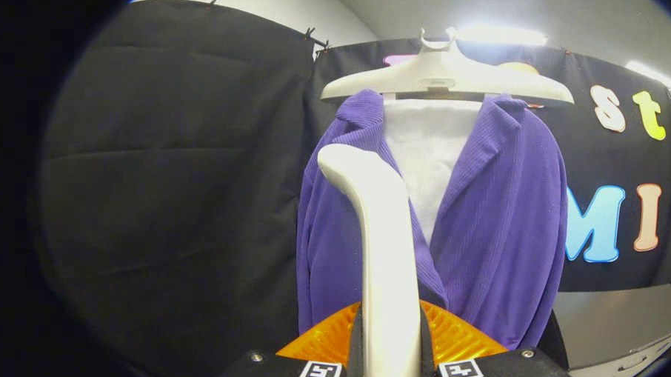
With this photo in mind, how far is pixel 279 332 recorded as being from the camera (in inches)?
32.14

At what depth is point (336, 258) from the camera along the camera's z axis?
306 mm

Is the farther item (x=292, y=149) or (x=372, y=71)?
(x=292, y=149)

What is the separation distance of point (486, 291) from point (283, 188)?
0.792 m

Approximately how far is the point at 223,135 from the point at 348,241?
64.8cm

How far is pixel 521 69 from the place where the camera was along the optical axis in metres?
0.607

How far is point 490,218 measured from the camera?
214 mm

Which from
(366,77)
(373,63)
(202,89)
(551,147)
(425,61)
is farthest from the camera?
(373,63)

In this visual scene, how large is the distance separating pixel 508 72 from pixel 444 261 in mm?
300

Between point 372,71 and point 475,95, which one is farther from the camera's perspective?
point 372,71

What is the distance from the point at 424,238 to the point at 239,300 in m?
0.771

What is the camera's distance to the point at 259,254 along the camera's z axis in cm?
82.0

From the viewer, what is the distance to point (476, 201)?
22.3 cm

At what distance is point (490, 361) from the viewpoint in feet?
0.159

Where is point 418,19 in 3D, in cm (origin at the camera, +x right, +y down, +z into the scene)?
(82.4, -239.7, 214.2)

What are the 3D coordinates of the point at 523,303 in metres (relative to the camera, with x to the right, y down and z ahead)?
(0.220, 0.163, 0.196)

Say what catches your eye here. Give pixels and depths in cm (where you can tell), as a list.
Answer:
- garment steamer [382,255]: 11.9 cm
- purple jacket [501,218]: 20.6 cm
- white hanger [444,74]

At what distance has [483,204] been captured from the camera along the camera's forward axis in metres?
0.219
